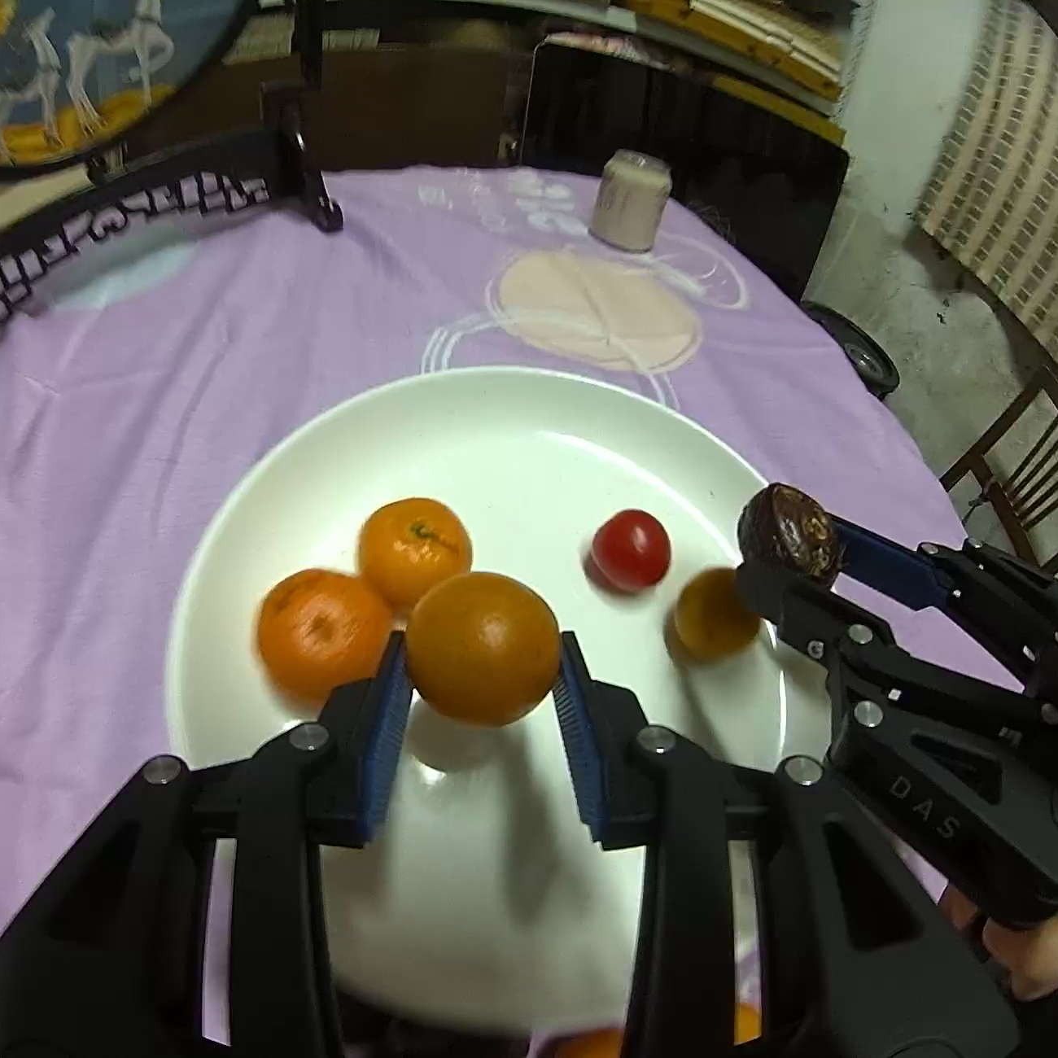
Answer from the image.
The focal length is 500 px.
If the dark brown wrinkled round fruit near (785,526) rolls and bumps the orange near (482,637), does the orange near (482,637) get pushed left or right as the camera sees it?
left

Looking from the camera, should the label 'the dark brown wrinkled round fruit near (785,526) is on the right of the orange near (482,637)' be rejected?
no

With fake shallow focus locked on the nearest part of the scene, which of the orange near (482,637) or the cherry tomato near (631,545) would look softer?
the cherry tomato

